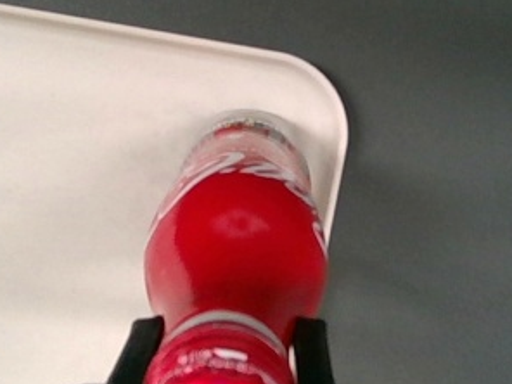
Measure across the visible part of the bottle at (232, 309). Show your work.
Real size ≈ 3.8 cm
Opposite edges: (152, 307), (315, 313)
Size in the image = √((315 - 152)² + (313 - 307)²) = 163 px
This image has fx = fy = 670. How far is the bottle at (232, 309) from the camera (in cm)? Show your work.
Depth = focal length · real size / size in the image = 670 · 3.8 / 163 = 15.6 cm
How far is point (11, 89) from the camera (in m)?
0.292
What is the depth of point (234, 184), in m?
0.171
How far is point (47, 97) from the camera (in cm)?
29.2
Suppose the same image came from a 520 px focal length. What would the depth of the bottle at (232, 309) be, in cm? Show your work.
Depth = focal length · real size / size in the image = 520 · 3.8 / 163 = 12.1 cm
